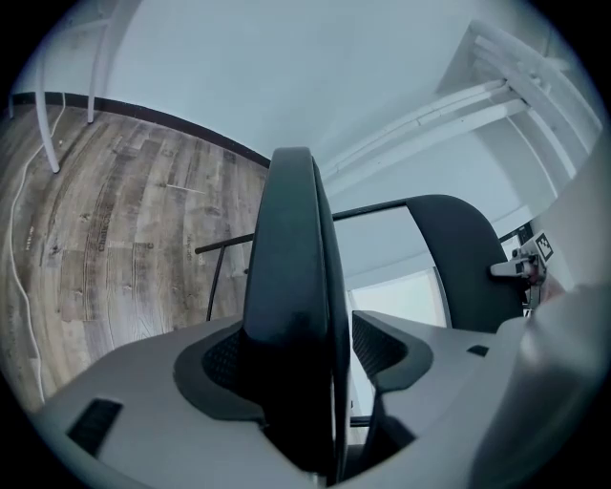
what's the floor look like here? worn-looking wood planks
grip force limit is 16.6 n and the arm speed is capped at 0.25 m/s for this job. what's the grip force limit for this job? the grip force limit is 16.6 n.
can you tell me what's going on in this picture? a fisheye view from a gripper shows a thick dark panel between its jaws, with a black-framed object behind it, another gripper at the right and pale furniture near the walls.
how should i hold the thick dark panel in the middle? grip it firmly on both flat sides
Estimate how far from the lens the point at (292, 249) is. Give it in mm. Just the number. 106
